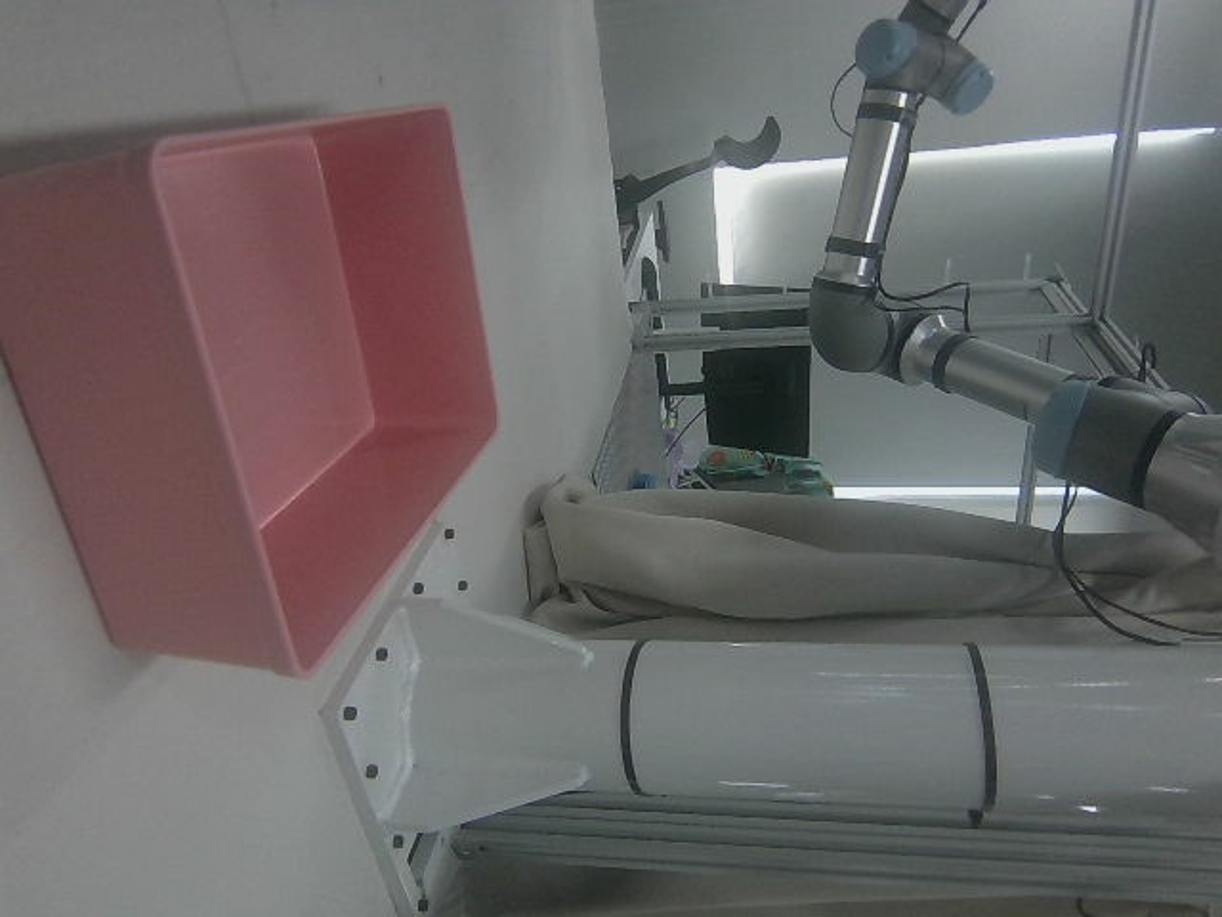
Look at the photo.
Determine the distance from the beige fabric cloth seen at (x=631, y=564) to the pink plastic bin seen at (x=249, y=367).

0.582 m

